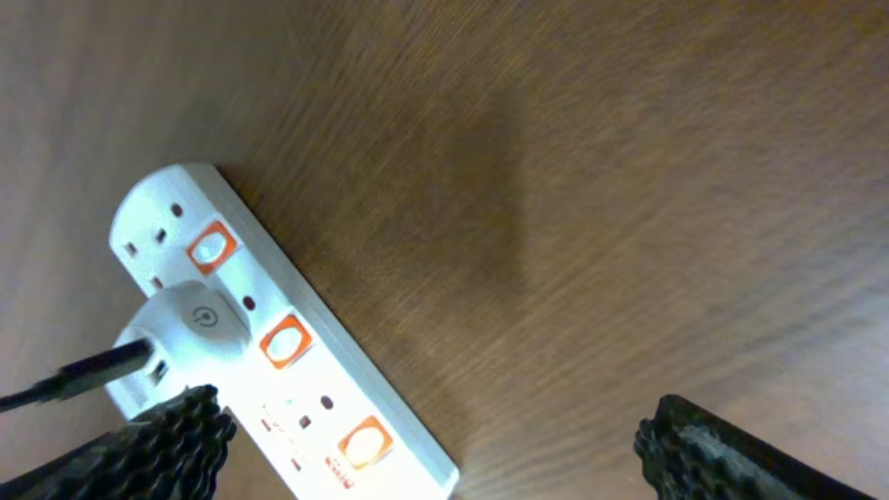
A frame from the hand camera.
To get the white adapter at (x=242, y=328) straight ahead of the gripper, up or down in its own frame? Shift down.
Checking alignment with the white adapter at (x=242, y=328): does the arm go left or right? I'd say left.
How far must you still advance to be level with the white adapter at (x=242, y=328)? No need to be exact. Roughly 0.08 m.
